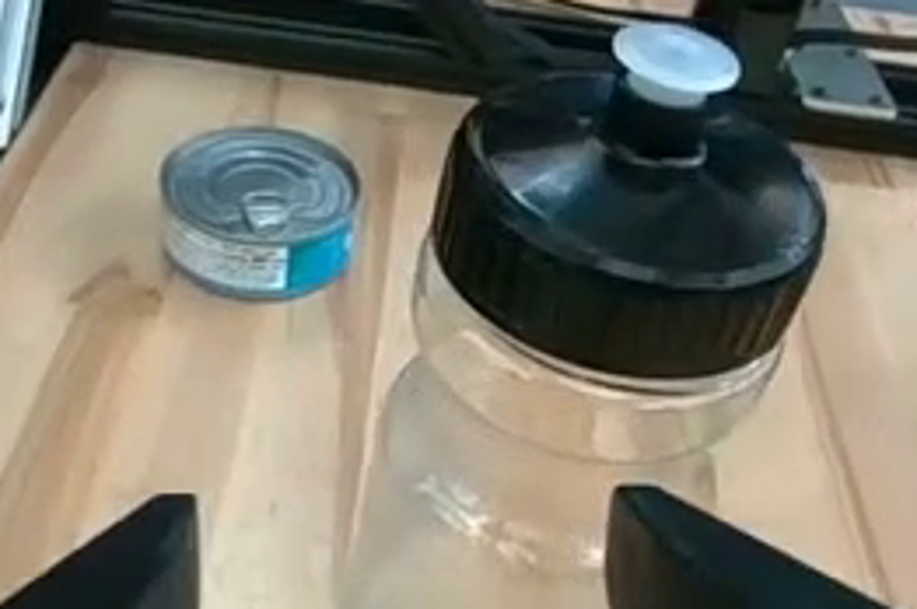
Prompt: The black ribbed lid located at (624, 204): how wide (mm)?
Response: around 63 millimetres

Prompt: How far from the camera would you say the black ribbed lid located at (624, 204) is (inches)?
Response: around 7.3 inches

